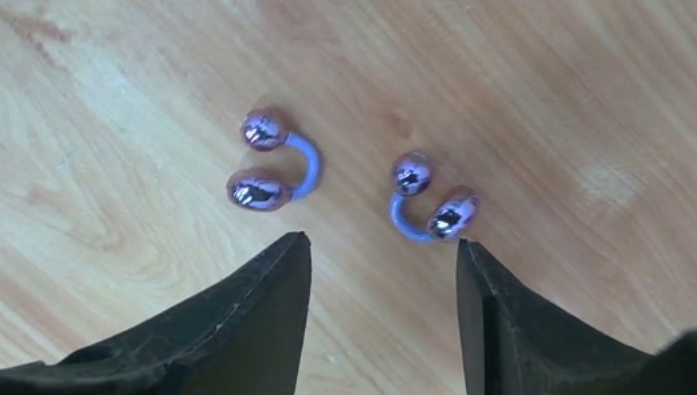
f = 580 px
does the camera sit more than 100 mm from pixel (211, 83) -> Yes
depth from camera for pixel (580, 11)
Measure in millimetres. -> About 156 mm.
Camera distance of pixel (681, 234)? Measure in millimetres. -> Close to 173 mm.
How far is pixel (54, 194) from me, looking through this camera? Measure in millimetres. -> Roughly 194 mm from the viewpoint.
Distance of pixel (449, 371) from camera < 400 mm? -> Yes
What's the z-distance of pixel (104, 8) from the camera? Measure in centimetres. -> Estimated at 17.3 cm.
